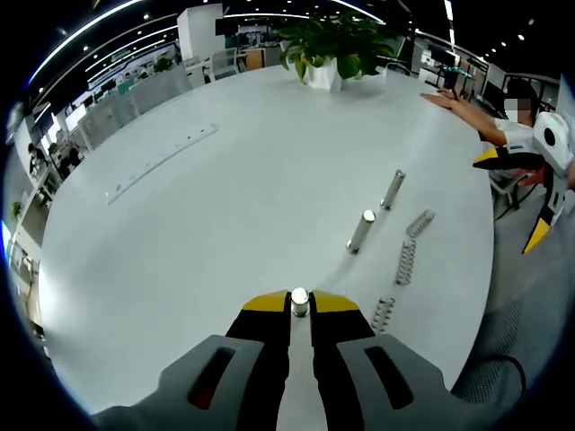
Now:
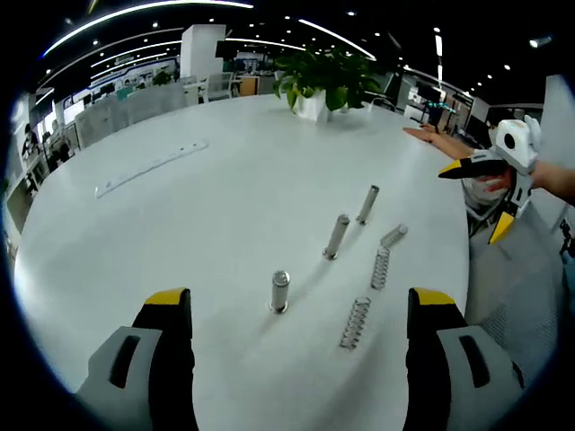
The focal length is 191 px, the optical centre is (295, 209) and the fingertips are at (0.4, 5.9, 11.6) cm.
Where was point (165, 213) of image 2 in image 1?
[179, 212]
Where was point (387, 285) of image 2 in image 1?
[412, 281]
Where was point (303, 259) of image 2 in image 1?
[326, 255]
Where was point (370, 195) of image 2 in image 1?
[395, 181]
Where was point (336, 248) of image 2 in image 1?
[360, 242]
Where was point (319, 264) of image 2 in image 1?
[342, 260]
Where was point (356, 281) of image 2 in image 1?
[380, 277]
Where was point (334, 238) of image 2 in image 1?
[358, 234]
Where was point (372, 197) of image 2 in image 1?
[397, 182]
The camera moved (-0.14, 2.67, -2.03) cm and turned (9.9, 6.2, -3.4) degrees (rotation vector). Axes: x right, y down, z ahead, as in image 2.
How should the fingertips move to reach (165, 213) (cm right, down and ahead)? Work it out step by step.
In image 1: (179, 212)
Lens distortion: large, but it has little effect on this depth
Corrected for the turn = (179, 212) rotated by (-9.9, -6.2, 3.4) degrees = (145, 239)
Disparity in y = 239 - 213 = 26 px
Pixels from centre = 239 - 209 = 30 px
Depth = (focal length · move down - pixels from centre · move ahead) / disparity = (191 · 2.67 - 30 · (-2.03)) / 26 = (509.97 - (-60.9)) / 26 = 570.87 / 26 = 22.0 cm
Right of the camera ≈ -18.1 cm
Down from the camera ≈ 0.5 cm
From the fingertips = (right, down, depth) - fingertips = (-18.1, 0.5, 22.0) - (0.4, 5.9, 11.6) = (-18.5, -5.4, 10.4) cm
Is that point where the fingertips would close? no
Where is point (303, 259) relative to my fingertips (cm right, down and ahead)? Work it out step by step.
In image 1: (326, 255)
Lens distortion: small
Corrected for the turn = (326, 255) rotated by (-9.9, -6.2, 3.4) degrees = (302, 292)
Disparity in y = 292 - 259 = 33 px
Pixels from centre = 292 - 209 = 83 px
Depth = (focal length · move down - pixels from centre · move ahead) / disparity = (191 · 2.67 - 83 · (-2.03)) / 33 = (509.97 - (-168.49)) / 33 = 678.46 / 33 = 20.6 cm
Right of the camera = (x - centre x) · depth / focal length = (303 - 295) · 20.6 / 191 = 0.9 cm
Down from the camera = (y - centre y) · depth / focal length = (259 - 209) · 20.6 / 191 = 5.4 cm
From the fingertips = (right, down, depth) - fingertips = (0.9, 5.4, 20.6) - (0.4, 5.9, 11.6) = (0.5, -0.5, 9.0) cm
Is that point where the fingertips would close? no
